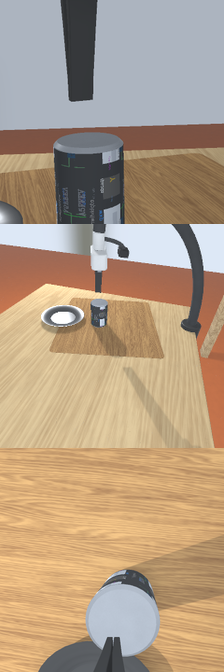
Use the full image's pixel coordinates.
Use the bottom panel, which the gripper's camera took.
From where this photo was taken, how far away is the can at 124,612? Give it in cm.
It's about 19.9 cm away.
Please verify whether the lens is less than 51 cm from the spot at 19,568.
yes
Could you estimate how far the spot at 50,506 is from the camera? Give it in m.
That's 0.311 m.
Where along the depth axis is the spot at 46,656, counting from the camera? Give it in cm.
Looks like 33.5 cm.
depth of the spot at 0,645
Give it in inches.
It's 13.5 in away.
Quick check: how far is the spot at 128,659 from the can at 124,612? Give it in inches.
It's about 5.6 in.
